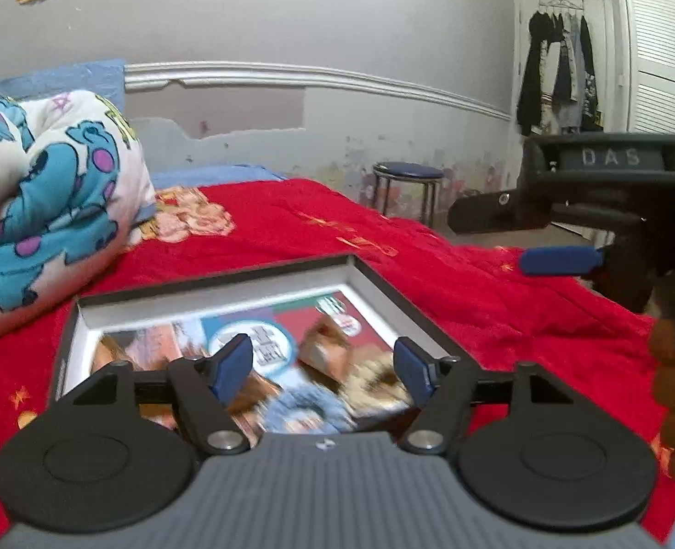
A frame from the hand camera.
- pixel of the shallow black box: 220,283
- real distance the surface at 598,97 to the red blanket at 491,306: 2.642 metres
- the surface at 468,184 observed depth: 2.360 metres
